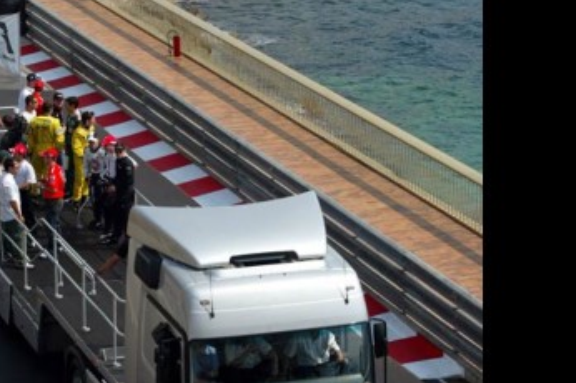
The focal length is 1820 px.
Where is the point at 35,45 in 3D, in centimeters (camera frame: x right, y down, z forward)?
(-453, -262, 3259)

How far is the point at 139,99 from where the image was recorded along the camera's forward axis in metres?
28.1

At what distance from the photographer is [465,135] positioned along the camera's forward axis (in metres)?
49.7

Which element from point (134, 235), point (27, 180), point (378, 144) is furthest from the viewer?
point (378, 144)

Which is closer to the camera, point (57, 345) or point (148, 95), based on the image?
point (57, 345)

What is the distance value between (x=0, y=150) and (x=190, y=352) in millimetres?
7249

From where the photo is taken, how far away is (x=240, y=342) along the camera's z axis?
47.4 feet

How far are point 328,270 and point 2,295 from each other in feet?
17.5

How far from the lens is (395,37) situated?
60821mm

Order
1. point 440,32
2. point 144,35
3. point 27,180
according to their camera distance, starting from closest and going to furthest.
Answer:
1. point 27,180
2. point 144,35
3. point 440,32

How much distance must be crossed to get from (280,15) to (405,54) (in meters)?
5.32

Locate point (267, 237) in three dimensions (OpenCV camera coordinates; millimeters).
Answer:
(-172, 379, 15088)

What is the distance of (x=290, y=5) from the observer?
208 ft

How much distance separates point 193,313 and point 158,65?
1641cm

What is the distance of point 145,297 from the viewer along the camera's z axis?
15.4 meters

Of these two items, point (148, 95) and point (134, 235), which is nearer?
point (134, 235)

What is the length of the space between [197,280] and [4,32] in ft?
56.8

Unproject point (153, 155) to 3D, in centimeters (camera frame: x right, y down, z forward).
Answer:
(-194, -52, 2628)

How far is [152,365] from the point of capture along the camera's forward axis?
1520 cm

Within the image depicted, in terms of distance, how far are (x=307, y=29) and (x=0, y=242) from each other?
41.8 meters

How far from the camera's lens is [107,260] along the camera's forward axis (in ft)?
61.5

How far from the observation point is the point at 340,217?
2132 centimetres

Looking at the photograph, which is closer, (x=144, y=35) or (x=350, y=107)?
(x=350, y=107)
